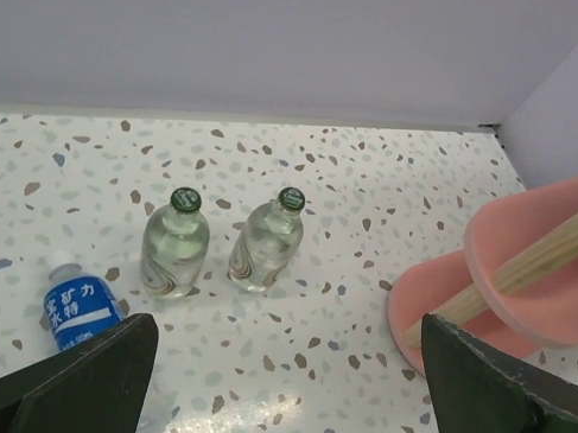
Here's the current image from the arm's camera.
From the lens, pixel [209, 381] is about 0.498 m away.
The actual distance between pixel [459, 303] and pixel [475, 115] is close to 0.587 m.
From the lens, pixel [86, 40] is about 0.596 m away.
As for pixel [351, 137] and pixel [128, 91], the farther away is pixel [351, 137].
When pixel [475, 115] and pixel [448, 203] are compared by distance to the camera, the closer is pixel [448, 203].
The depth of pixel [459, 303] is 0.488 m.
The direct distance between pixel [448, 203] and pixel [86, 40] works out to 0.593 m.
